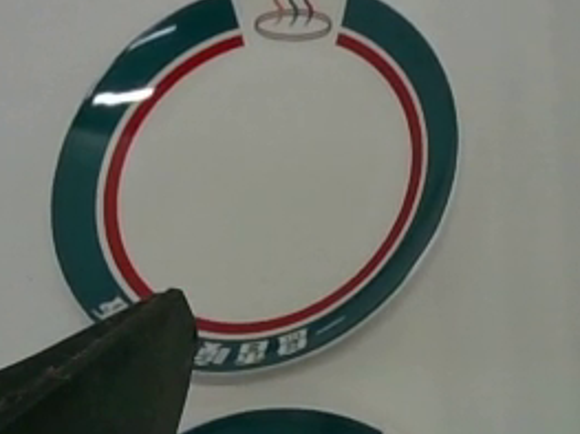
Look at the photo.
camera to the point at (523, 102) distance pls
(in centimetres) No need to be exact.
39 cm
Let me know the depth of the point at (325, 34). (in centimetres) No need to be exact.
44 cm
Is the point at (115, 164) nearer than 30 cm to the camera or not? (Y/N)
N
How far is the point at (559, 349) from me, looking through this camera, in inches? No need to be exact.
13 in
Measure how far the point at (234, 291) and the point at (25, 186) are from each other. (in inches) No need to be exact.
5 in
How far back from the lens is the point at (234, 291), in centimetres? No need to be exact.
40 cm
